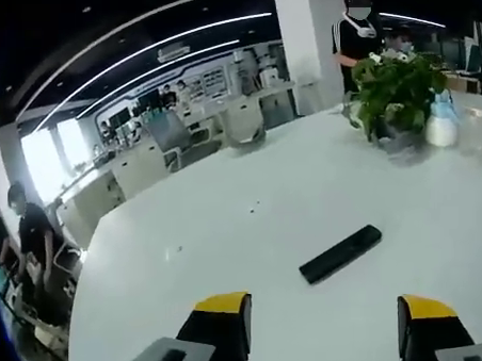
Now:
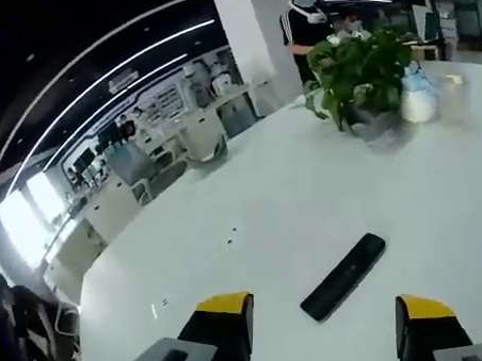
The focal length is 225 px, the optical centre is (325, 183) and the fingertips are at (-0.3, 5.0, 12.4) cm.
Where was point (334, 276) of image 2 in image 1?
[332, 251]
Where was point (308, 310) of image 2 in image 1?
[305, 274]
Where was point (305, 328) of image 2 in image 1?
[298, 289]
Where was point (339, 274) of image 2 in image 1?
[337, 250]
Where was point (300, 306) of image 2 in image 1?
[298, 269]
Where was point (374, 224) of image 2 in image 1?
[377, 217]
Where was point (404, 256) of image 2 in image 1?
[398, 251]
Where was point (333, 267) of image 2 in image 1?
[333, 245]
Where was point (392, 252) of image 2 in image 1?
[387, 245]
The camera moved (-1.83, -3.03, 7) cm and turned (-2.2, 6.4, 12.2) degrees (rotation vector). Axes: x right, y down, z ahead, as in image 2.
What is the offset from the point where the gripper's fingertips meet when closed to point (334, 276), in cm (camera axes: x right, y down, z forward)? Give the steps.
In image 1: (332, 251)
Lens distortion: too large to triangulate
Depth ~ 29.6 cm
Right of the camera ~ 1.2 cm
Down from the camera ~ 13.0 cm
Offset = (right, down, depth) - fingertips = (1.2, 13.0, 29.6) - (-0.3, 5.0, 12.4) = (1.5, 8.0, 17.2) cm
If I closed now, would that point be between the fingertips? no
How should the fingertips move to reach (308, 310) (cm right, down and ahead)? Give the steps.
In image 1: (305, 274)
Lens distortion: too large to triangulate
Depth ~ 26.4 cm
Right of the camera ~ -2.3 cm
Down from the camera ~ 16.8 cm
Offset = (right, down, depth) - fingertips = (-2.3, 16.8, 26.4) - (-0.3, 5.0, 12.4) = (-2.0, 11.8, 14.0) cm
If I closed now, would that point be between the fingertips? no
